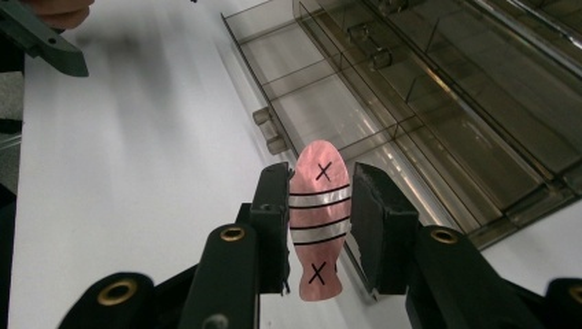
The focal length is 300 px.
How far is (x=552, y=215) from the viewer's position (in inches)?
6.50

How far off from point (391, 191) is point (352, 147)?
0.397 feet

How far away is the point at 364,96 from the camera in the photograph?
211 millimetres

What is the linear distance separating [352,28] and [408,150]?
8.1cm

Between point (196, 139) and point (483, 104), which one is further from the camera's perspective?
point (196, 139)

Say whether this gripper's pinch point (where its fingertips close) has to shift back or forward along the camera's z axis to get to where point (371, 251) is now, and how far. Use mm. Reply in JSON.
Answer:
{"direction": "back", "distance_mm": 36}

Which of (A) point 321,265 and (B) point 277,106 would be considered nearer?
(A) point 321,265

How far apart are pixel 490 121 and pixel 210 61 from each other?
0.213 meters

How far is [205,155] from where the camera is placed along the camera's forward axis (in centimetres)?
20.6

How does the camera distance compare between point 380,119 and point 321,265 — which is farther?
point 380,119

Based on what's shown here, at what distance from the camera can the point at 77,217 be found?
19.1cm

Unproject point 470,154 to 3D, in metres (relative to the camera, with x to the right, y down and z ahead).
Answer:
(0.083, -0.005, 0.137)

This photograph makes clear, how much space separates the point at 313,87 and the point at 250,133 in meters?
0.060

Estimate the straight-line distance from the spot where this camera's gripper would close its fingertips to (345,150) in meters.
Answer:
0.088

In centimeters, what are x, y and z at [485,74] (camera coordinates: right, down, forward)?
(7.4, -3.4, 11.3)

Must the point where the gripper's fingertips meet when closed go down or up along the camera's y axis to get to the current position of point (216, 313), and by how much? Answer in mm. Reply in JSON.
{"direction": "down", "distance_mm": 16}

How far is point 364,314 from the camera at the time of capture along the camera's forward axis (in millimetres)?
149

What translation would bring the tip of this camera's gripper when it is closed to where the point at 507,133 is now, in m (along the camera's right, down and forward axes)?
(0.074, -0.018, 0.001)

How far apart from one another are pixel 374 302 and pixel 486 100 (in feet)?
0.353

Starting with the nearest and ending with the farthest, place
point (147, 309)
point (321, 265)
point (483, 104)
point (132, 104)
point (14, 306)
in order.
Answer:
point (147, 309), point (321, 265), point (483, 104), point (14, 306), point (132, 104)

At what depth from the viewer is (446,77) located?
0.131 metres

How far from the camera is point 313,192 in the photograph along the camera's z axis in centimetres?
9.2

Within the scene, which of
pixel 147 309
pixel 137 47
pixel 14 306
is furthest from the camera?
pixel 137 47

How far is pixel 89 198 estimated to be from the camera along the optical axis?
7.79 inches

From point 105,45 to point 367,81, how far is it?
0.245 meters

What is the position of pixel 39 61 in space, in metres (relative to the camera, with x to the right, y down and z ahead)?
(-0.234, -0.096, 0.275)

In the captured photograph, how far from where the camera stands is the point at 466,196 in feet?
0.500
